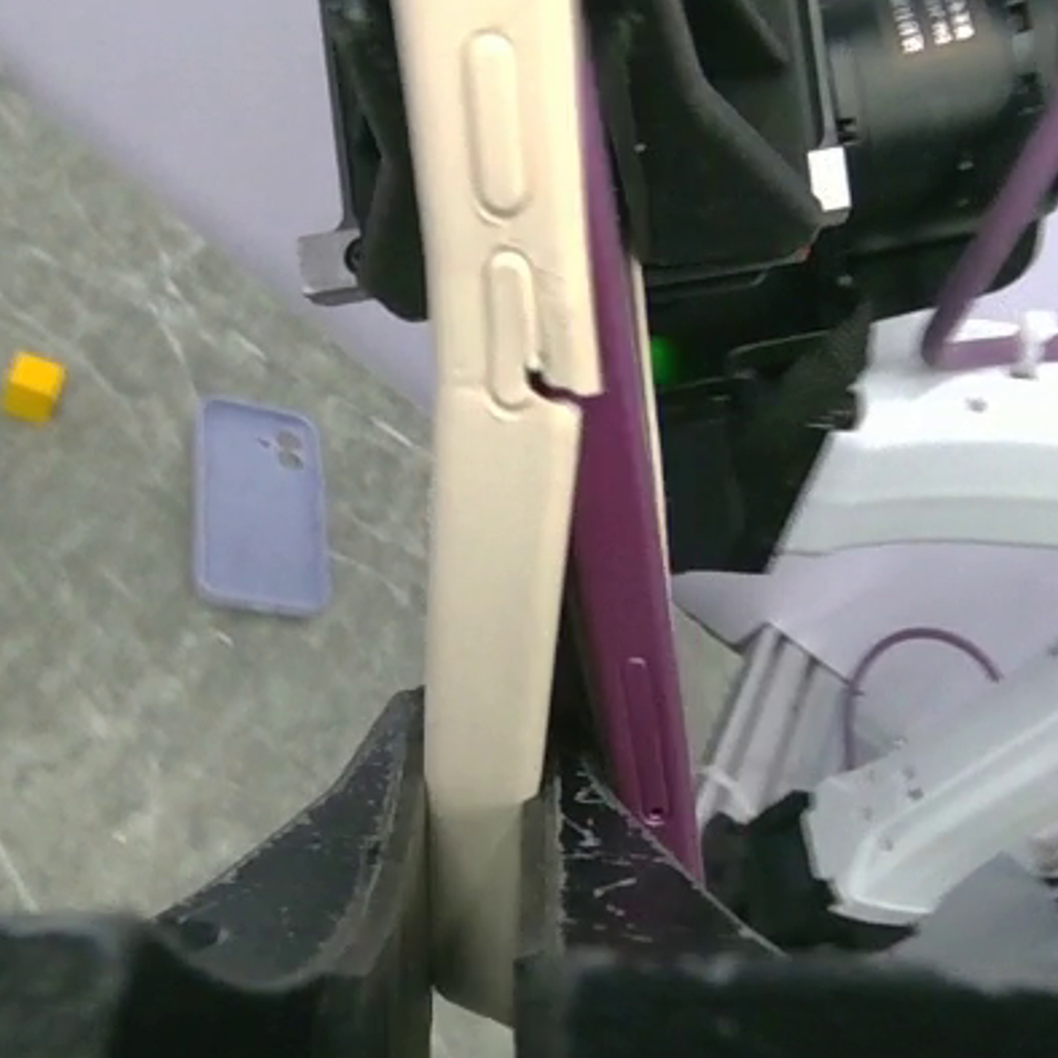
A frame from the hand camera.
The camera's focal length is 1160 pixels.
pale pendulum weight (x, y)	can't see any pale pendulum weight
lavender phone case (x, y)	<261, 503>
